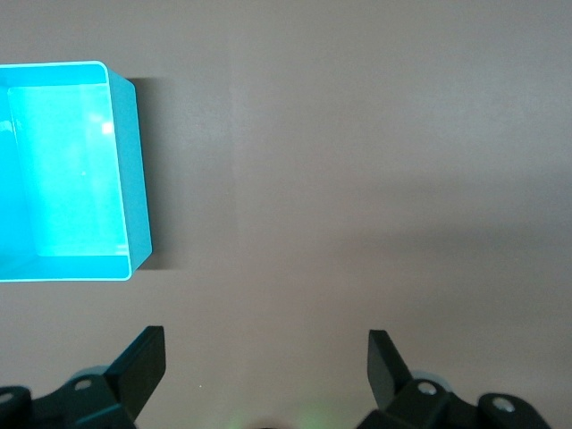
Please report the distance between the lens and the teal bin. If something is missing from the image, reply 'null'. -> 56.0 cm
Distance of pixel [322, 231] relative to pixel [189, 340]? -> 33.2 cm
